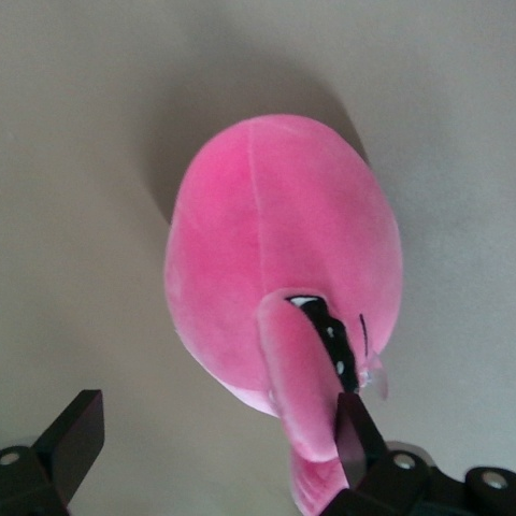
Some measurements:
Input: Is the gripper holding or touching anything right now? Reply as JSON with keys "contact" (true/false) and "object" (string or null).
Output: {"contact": true, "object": "pink plush toy"}
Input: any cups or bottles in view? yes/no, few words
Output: No, none visible.
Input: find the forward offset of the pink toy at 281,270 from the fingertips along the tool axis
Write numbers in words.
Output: Two centimetres.
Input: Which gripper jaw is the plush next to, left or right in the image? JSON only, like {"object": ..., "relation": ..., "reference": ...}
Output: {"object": "plush", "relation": "next to", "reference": "right gripper jaw"}
